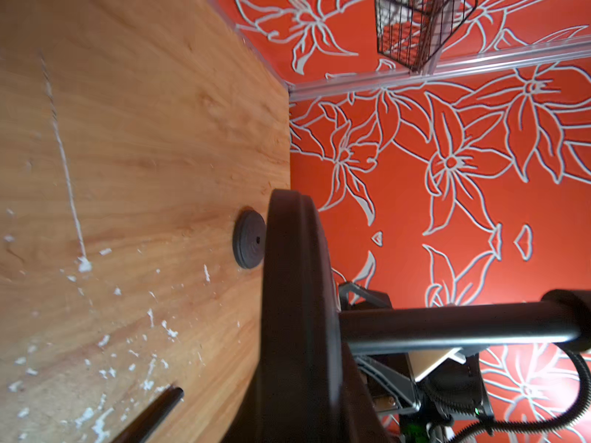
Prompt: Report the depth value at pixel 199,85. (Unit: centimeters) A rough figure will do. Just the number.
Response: 38

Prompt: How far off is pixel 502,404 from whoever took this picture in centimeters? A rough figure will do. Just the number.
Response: 67

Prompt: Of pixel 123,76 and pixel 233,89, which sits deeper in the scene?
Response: pixel 233,89

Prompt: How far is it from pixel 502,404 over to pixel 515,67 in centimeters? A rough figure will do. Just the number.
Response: 84

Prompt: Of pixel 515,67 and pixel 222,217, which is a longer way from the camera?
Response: pixel 515,67

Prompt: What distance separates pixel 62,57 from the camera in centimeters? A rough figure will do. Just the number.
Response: 22

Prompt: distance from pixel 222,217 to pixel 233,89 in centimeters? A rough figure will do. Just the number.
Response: 23

